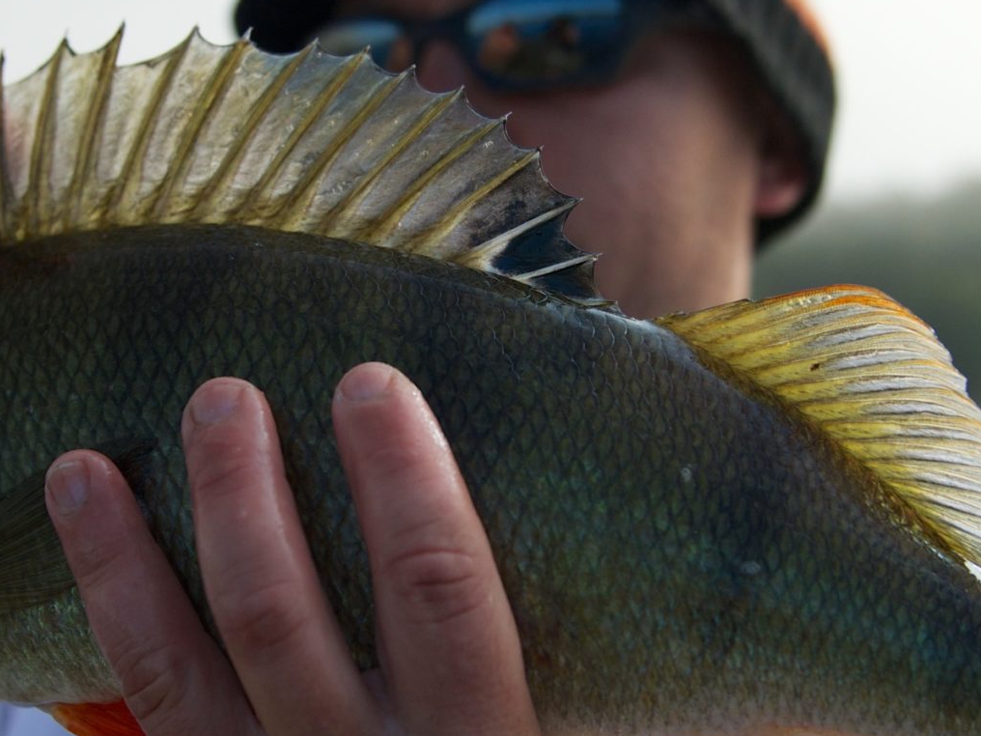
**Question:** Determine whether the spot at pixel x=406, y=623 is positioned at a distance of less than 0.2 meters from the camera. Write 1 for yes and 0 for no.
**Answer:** 0

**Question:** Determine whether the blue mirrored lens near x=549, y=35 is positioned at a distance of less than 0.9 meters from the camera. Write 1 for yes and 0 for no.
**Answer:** 1

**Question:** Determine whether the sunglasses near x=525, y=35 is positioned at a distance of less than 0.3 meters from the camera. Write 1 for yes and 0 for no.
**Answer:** 0

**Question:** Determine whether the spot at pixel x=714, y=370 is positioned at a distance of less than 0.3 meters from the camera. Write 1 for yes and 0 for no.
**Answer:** 0

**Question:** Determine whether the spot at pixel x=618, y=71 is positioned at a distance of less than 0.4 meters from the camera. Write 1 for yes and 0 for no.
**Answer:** 0

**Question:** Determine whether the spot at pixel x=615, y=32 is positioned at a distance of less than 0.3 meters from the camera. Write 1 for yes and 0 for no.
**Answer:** 0

